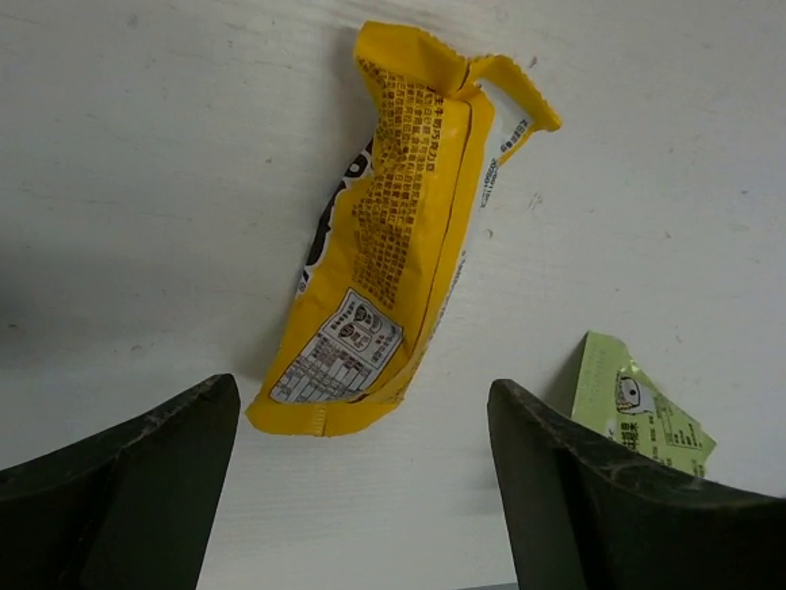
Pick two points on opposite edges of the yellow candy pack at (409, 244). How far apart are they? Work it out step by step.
Actual span ≈ 12.3 cm
Edges: (354, 431), (465, 58)
Span in the image = √((465 − 354)² + (431 − 58)²) = 389 px
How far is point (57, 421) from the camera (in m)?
0.17
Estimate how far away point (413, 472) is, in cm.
23.1
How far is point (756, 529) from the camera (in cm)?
4.4
